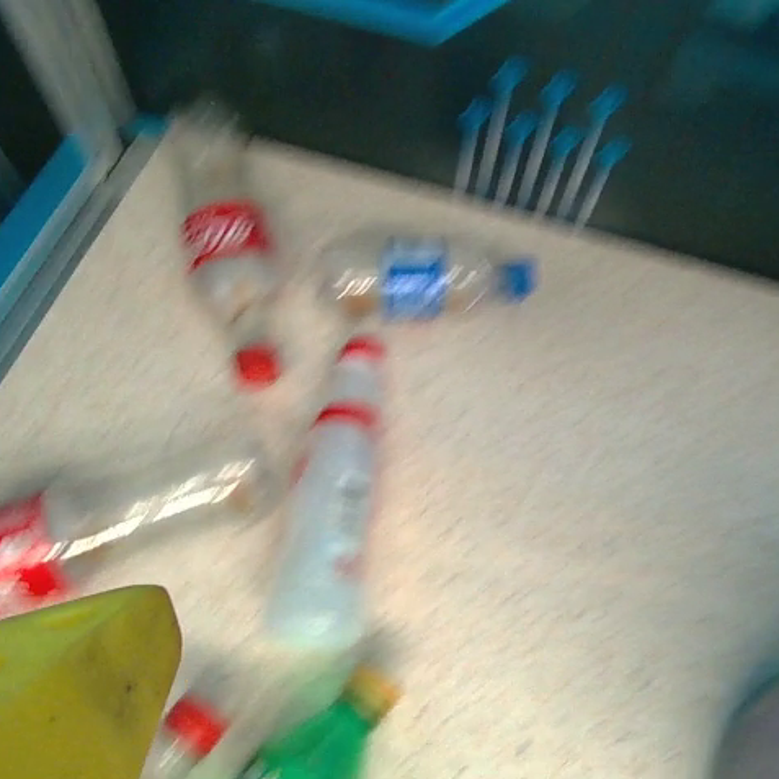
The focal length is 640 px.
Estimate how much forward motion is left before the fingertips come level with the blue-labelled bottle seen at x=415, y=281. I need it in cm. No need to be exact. 37 cm
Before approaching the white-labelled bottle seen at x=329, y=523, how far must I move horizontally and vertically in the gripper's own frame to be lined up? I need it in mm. 86 mm left / 157 mm down
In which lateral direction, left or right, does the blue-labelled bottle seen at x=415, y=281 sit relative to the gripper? Left
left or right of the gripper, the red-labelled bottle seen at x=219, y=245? Left
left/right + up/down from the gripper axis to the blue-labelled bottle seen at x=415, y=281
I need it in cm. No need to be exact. 5 cm left / 6 cm down
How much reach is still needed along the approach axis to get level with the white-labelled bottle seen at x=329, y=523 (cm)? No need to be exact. 22 cm
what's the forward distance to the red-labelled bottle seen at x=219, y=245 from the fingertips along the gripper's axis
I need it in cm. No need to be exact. 36 cm
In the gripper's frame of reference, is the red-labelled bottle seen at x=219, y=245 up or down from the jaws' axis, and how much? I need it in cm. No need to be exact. 4 cm down
